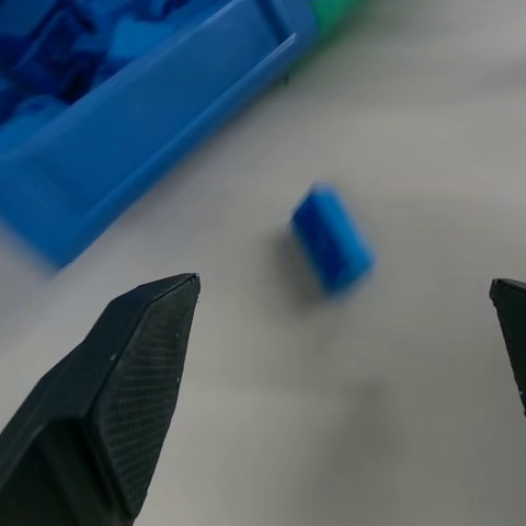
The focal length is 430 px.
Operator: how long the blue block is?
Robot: 34 millimeters
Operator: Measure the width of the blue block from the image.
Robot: 21 millimeters
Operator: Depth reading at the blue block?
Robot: 140 millimeters
